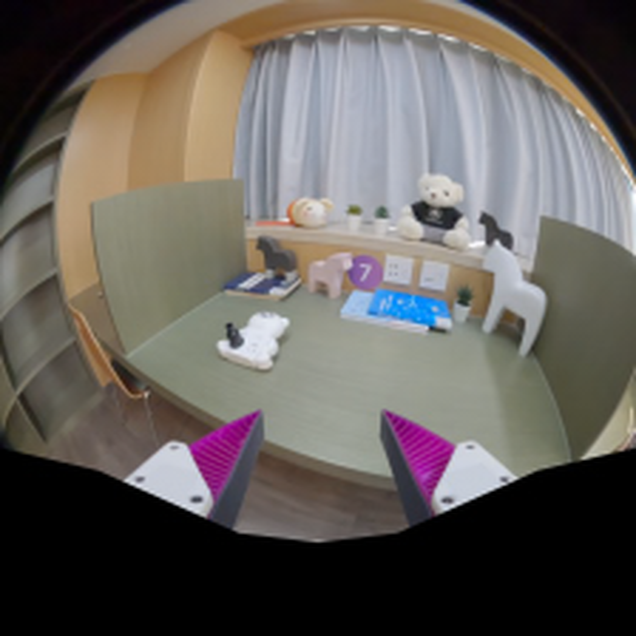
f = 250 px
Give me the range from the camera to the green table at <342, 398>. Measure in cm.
42.1 cm
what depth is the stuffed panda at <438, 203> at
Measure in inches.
25.7 in
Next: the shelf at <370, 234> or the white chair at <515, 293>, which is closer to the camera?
The white chair
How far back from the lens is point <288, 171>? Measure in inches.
40.2 in
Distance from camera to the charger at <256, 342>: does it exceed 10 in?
Yes
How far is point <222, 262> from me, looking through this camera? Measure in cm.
80.5 cm
